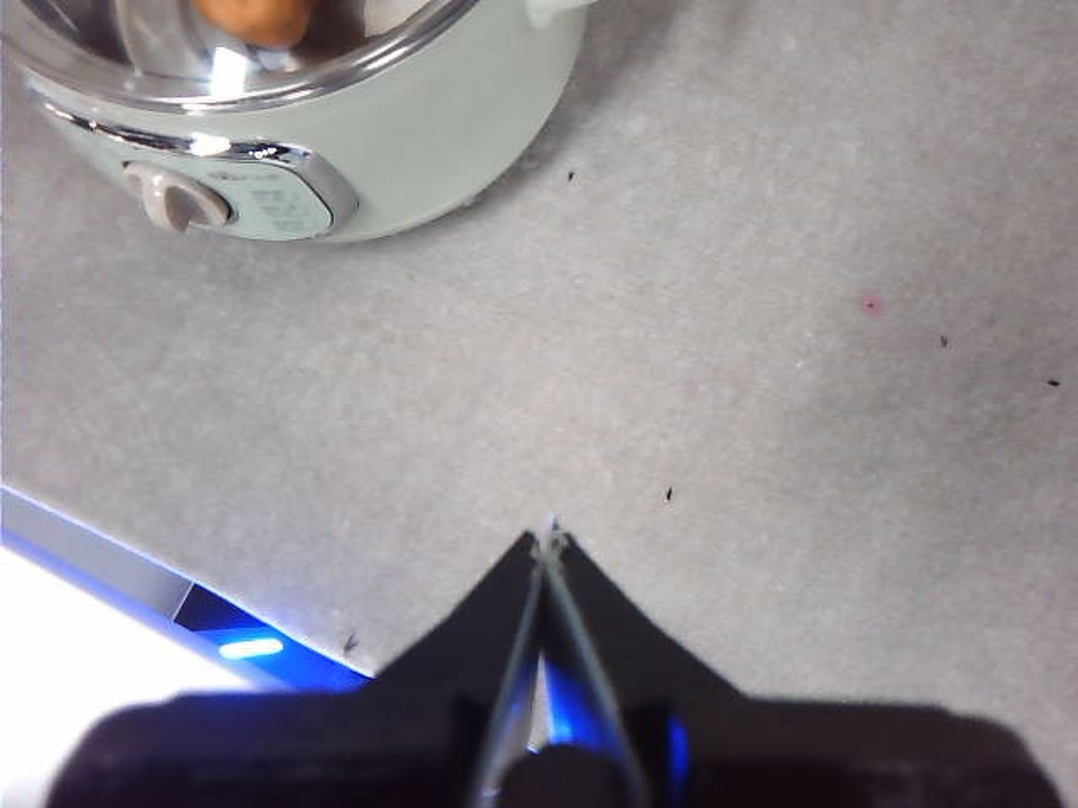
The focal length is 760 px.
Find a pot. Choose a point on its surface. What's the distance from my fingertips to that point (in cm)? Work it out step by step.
Where the fingertips would meet: at (551, 548), depth ≈ 13.4 cm
Pot: at (406, 152), depth ≈ 29.8 cm
Forward = object depth − fingertip depth = 29.8 − 13.4 = 16.4 cm
Right of the fingertips ≈ -5.7 cm
Down from the fingertips ≈ -12.4 cm
Total distance = √(forward² + right² + down²) = √(16.4² + (-5.7)² + (-12.4)²) = 21.3 cm
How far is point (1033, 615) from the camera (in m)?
0.346
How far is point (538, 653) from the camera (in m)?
0.118
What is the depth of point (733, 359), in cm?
37.1
